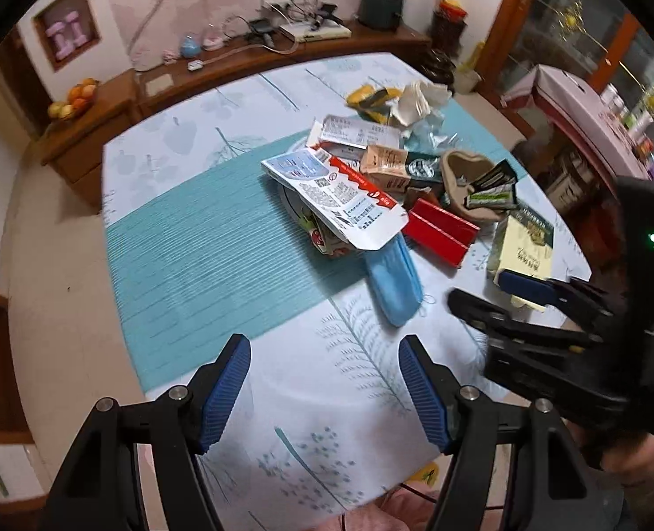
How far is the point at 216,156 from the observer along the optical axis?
1.149 ft

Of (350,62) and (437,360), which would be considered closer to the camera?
(437,360)

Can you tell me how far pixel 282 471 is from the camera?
0.717 feet

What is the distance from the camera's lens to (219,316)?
27.5 centimetres

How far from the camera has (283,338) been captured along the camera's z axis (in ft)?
0.886

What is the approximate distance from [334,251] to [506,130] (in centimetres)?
214.3

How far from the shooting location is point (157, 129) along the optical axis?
0.384 m

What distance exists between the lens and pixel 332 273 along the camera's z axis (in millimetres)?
296

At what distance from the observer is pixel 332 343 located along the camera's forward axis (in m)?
0.271

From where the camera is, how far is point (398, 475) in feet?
0.716

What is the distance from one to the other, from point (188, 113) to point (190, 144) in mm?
96

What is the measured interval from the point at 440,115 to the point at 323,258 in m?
0.303

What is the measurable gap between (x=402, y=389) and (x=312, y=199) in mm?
217

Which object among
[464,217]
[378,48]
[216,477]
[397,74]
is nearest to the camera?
[216,477]

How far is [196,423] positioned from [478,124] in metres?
0.592

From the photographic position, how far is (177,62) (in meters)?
1.027

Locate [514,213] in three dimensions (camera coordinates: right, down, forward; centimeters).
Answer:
(25.8, -7.1, 30.7)

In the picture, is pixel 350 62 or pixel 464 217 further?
pixel 350 62

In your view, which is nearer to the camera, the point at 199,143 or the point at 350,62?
the point at 199,143

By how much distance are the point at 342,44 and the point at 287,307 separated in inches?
60.53

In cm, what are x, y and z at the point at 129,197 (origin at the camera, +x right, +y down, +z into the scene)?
(-29.9, -10.3, 32.8)

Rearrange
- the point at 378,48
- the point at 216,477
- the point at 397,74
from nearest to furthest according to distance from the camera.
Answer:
the point at 216,477, the point at 397,74, the point at 378,48

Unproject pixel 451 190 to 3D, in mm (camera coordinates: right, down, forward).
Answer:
(146, -88, 290)
